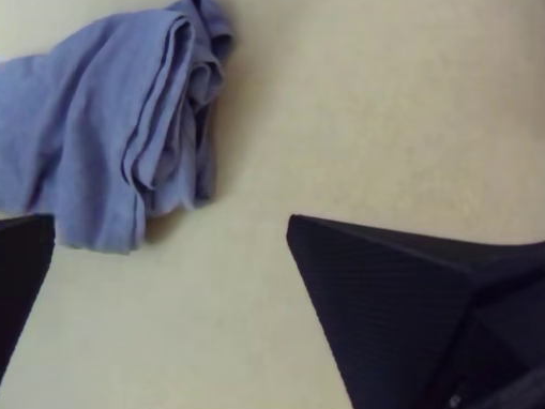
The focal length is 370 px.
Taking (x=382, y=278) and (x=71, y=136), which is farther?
(x=71, y=136)

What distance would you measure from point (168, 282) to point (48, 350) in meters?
0.172

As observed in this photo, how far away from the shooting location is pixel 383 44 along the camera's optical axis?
0.728 feet

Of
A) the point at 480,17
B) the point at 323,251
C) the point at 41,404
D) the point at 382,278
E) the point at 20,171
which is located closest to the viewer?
the point at 382,278

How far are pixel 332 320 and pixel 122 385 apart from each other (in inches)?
10.48

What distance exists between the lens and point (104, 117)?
21.7cm

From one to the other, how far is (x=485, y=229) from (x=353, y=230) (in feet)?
0.570

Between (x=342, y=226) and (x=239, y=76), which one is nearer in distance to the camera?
(x=342, y=226)

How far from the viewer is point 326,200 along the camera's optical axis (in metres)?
0.236

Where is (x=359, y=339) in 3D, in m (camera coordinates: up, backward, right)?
(-0.032, -0.082, 0.022)

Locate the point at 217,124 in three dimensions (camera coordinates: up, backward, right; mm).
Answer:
(56, -253, -38)

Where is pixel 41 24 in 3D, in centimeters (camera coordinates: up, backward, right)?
(18.9, -30.0, -24.2)

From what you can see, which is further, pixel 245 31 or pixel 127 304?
pixel 127 304

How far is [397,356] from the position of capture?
0.069 metres

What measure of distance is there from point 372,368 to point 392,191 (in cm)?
16.3

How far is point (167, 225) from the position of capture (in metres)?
0.264

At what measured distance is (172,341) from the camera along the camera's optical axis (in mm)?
265

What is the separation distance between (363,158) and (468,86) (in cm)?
8.7

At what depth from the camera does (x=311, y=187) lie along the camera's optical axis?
23.8 centimetres

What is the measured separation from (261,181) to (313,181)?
0.035 metres

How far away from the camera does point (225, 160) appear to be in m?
0.252

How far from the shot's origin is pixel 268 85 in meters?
0.242

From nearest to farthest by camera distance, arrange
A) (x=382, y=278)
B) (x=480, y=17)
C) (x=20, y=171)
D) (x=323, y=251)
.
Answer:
(x=382, y=278)
(x=323, y=251)
(x=480, y=17)
(x=20, y=171)
